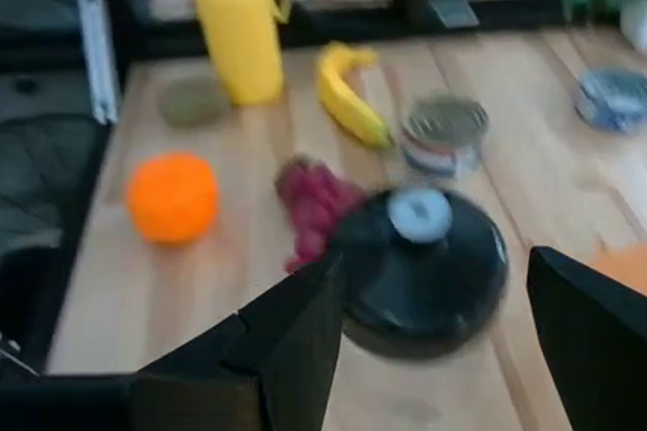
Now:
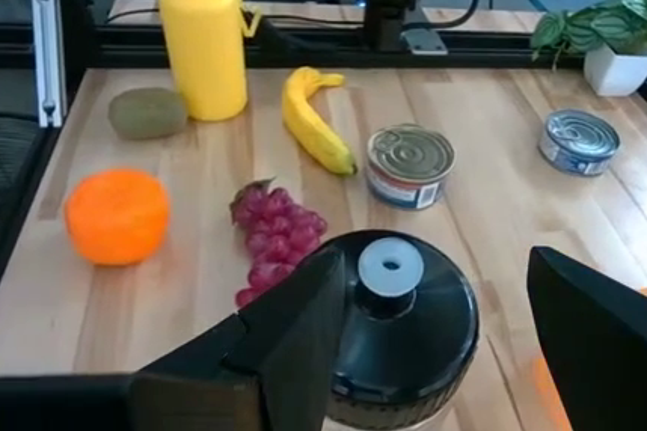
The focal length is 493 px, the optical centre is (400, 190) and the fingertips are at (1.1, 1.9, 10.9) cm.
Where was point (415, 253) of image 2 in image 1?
[444, 201]
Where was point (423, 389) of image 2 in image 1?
[456, 324]
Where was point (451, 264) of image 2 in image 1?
[481, 213]
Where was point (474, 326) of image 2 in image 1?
[503, 267]
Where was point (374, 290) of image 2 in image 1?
[407, 237]
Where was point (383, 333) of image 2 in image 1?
[418, 274]
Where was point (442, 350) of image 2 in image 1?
[473, 290]
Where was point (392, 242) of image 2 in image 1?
[421, 192]
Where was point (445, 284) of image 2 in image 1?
[475, 229]
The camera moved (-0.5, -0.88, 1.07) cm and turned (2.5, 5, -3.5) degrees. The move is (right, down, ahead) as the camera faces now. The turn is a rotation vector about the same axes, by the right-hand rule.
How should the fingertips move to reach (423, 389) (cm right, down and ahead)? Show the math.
In image 1: (456, 324)
Lens distortion: small
Corrected for the turn = (456, 324) rotated by (-2.5, -5, 3.5) degrees = (404, 348)
Shift in y = 348 - 389 = -41 px
Pixels from centre = 348 - 190 = 158 px
Depth = (focal length * move down - pixels from centre * move ahead) / shift = (493 * (-0.88) - 158 * 1.07) / (-41) = (-433.84 - 169.06) / (-41) = -602.9 / (-41) = 14.7 cm
Right of the camera = (x - centre x) * depth / focal length = (423 - 400) * 14.7 / 493 = 0.7 cm
Down from the camera = (y - centre y) * depth / focal length = (389 - 190) * 14.7 / 493 = 5.9 cm
From the fingertips = (right, down, depth) - fingertips = (0.7, 5.9, 14.7) - (1.1, 1.9, 10.9) = (-0.4, 4.0, 3.8) cm
Between the fingers? no
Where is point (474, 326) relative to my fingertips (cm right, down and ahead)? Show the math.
In image 1: (503, 267)
Lens distortion: small
Corrected for the turn = (503, 267) rotated by (-2.5, -5, 3.5) degrees = (454, 293)
Shift in y = 293 - 326 = -33 px
Pixels from centre = 293 - 190 = 103 px
Depth = (focal length * move down - pixels from centre * move ahead) / shift = (493 * (-0.88) - 103 * 1.07) / (-33) = (-433.84 - 110.21) / (-33) = -544.05 / (-33) = 16.5 cm
Right of the camera = (x - centre x) * depth / focal length = (474 - 400) * 16.5 / 493 = 2.5 cm
Down from the camera = (y - centre y) * depth / focal length = (326 - 190) * 16.5 / 493 = 4.6 cm
From the fingertips = (right, down, depth) - fingertips = (2.5, 4.6, 16.5) - (1.1, 1.9, 10.9) = (1.4, 2.7, 5.6) cm
Between the fingers? no
